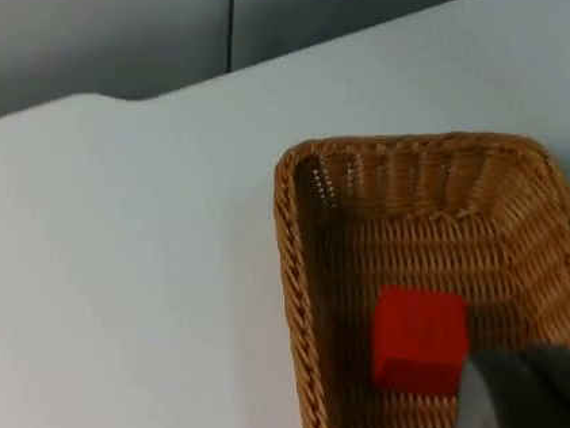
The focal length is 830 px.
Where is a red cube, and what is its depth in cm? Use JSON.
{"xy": [420, 327], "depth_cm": 51.4}
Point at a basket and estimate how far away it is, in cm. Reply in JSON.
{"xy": [470, 216], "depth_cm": 62.0}
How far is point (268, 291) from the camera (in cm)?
59.4
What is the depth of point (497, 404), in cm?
10.2
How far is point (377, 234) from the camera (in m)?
0.614
